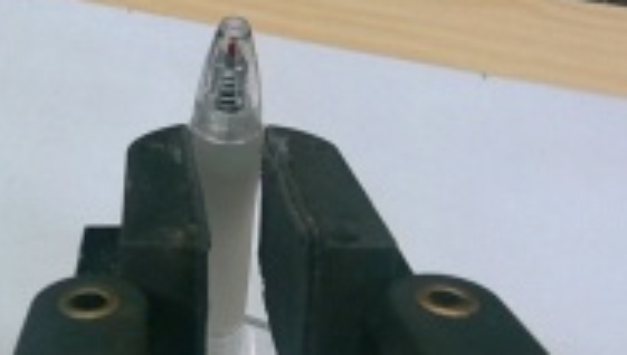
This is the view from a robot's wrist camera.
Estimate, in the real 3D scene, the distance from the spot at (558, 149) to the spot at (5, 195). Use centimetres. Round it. 25 centimetres
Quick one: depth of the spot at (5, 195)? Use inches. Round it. 13 inches
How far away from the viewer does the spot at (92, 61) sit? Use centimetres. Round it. 39 centimetres
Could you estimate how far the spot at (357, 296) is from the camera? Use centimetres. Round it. 8 centimetres
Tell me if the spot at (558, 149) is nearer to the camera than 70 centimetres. yes
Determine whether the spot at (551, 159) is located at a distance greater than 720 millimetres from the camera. no
